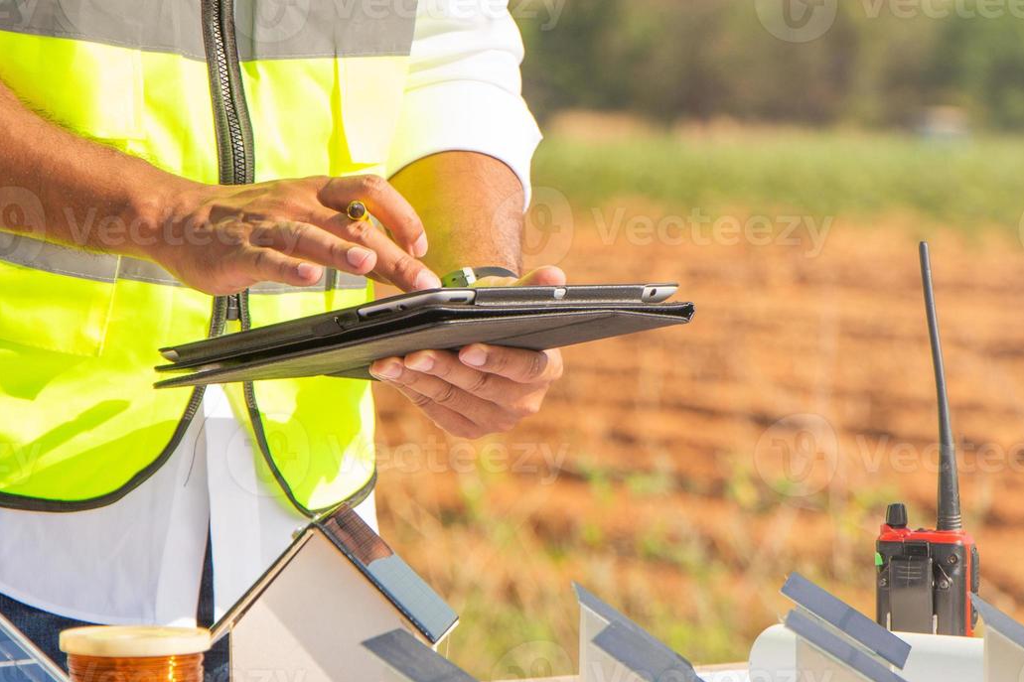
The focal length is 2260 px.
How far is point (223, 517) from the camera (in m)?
1.41
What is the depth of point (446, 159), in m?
1.51
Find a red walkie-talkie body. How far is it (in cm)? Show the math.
Pixel: (926, 553)
Edge pixels: (926, 631), (929, 249)
Size in the image = √((929 - 926)² + (631 - 249)²) = 382 px
Physical size ≈ 21.4 cm
Depth = focal length × physical size / size in the image = 2260 × 21.4 / 382 = 126.6 cm
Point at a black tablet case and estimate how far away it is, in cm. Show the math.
Pixel: (405, 336)
Edge pixels: (160, 366), (690, 310)
Size in the image = √((690 - 160)² + (366 - 310)²) = 533 px
Physical size ≈ 25.9 cm
Depth = focal length × physical size / size in the image = 2260 × 25.9 / 533 = 109.8 cm
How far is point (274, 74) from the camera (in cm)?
141.3
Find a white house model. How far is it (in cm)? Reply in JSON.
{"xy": [321, 665], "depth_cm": 102.6}
